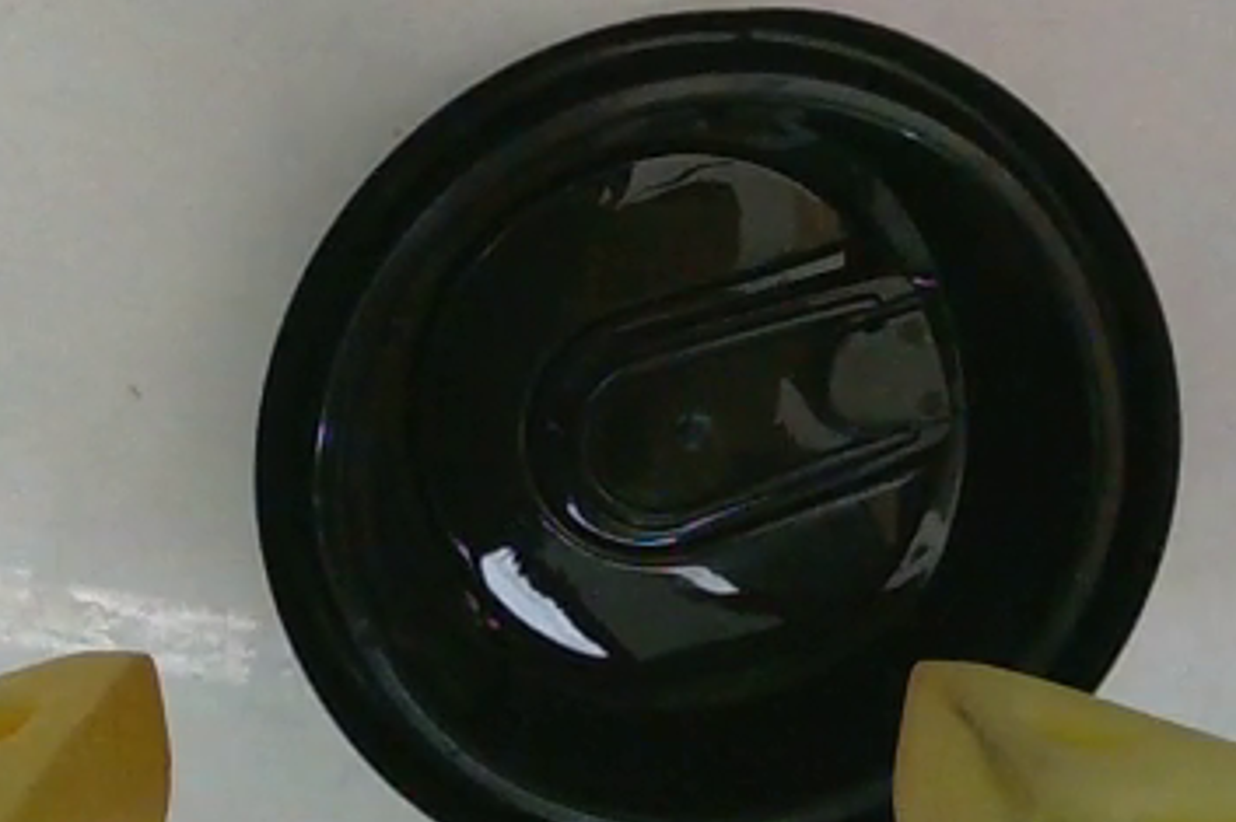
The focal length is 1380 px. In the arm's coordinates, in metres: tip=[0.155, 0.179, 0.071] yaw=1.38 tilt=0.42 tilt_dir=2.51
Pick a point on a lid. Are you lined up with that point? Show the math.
Lid: pixel (712, 449)
Going straight down, the gripper lands at: (451, 526)
Gap right in the image ≈ 0.028 m
Gap up in the image ≈ 0.007 m
Image right, in the arm's axes = (cos(yaw), sin(yaw)) = (cos(1.38), sin(1.38)) = (0.190, 0.982)
Image up, in the arm's axes = (-sin(yaw), cos(yaw)) = (-0.982, 0.190)
Move = gap right × image right + gap up × image up = 0.028 × (0.190, 0.982) + 0.007 × (-0.982, 0.190) = (-0.002, 0.029) m
New position = tip + move = (0.155, 0.179) + (-0.002, 0.029) = (0.153, 0.208) m
Distance to move = √((-0.002)² + 0.029²) = 0.029 m
Lined up (within 0.02 m)? 0.029 ≥ 0.02, so no
